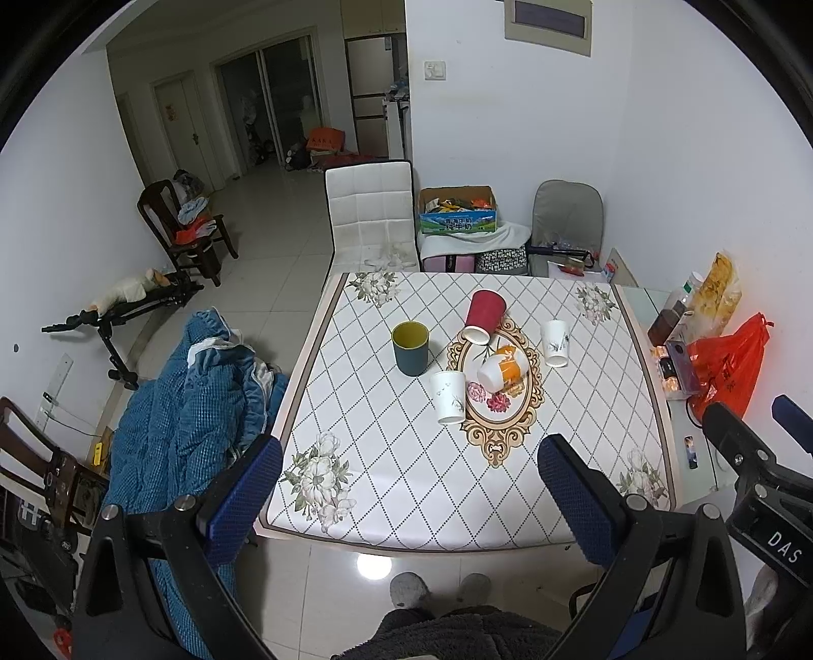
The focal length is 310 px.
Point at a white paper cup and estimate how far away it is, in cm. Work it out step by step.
Position in the image: (447, 386)
Edges: (432, 399), (465, 396)
Span in the image = √((465 - 432)² + (399 - 396)²) = 33 px
True span ≈ 6.1 cm
Depth = focal length · true span / span in the image = 310 · 6.1 / 33 = 57.3 cm
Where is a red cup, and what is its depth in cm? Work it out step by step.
Position in the image: (487, 308)
Edges: (476, 344), (492, 291)
Span in the image = √((492 - 476)² + (344 - 291)²) = 55 px
True span ≈ 12.9 cm
Depth = focal length · true span / span in the image = 310 · 12.9 / 55 = 72.7 cm
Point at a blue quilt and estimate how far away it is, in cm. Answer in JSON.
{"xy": [187, 425], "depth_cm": 83.8}
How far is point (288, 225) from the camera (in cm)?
259.4
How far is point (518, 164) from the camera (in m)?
1.225
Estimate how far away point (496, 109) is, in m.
1.033
